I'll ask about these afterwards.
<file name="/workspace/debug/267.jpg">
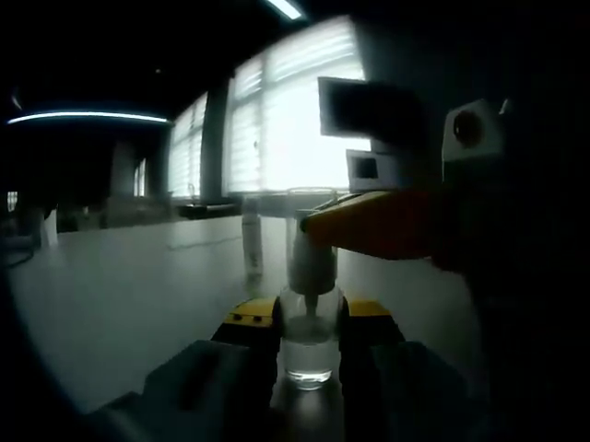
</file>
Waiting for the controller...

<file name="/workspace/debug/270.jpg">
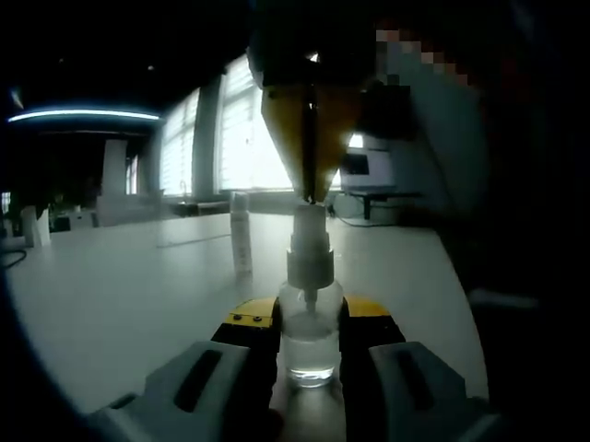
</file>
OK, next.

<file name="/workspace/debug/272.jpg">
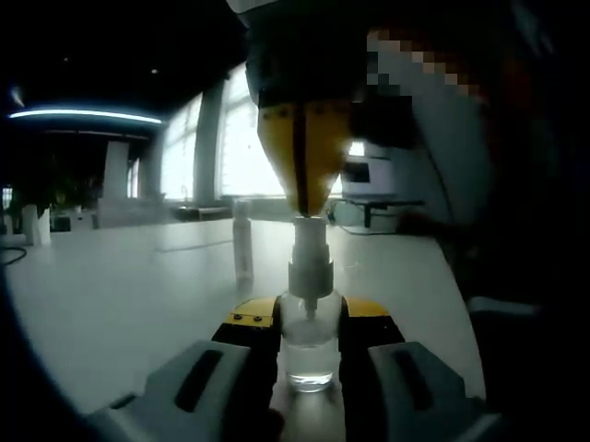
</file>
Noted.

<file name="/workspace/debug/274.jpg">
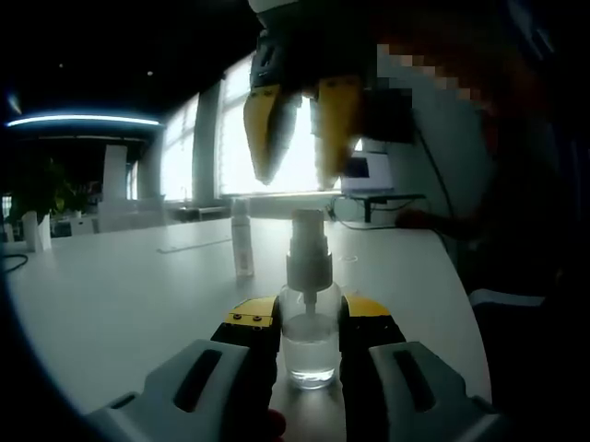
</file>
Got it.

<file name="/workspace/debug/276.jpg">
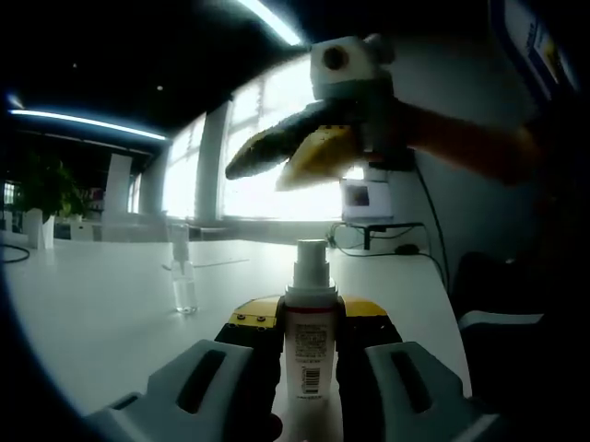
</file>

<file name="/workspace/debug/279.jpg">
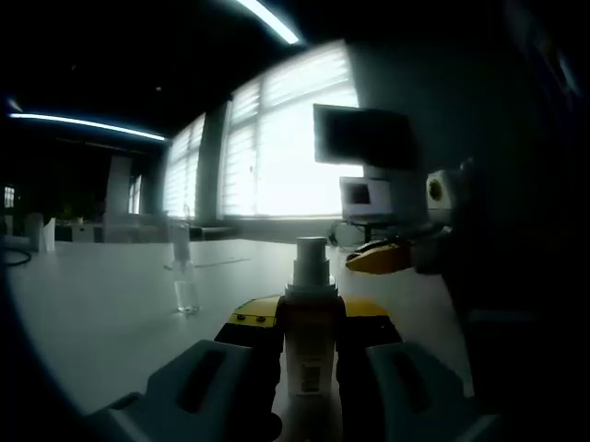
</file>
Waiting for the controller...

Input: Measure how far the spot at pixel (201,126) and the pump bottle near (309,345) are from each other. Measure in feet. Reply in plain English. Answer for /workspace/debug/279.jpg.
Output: distance from the spot at pixel (201,126) to the pump bottle near (309,345) is roughly 11.2 feet
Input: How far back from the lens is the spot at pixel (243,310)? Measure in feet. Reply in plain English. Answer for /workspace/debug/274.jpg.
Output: The camera's distance to the spot at pixel (243,310) comes out to 0.3 feet.
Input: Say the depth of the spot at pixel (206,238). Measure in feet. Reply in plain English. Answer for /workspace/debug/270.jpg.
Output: Measured from the camera, the spot at pixel (206,238) is 1.8 feet away.
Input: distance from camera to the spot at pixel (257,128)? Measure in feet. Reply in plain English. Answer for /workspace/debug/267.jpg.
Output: The spot at pixel (257,128) appears at a camera distance of 6.2 feet.
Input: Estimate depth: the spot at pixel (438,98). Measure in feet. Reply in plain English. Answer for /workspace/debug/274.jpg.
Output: Along the camera's viewing axis, the spot at pixel (438,98) is 2.6 feet out.
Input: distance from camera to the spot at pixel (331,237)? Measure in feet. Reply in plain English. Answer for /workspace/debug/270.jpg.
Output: The camera's distance to the spot at pixel (331,237) comes out to 1.7 feet.
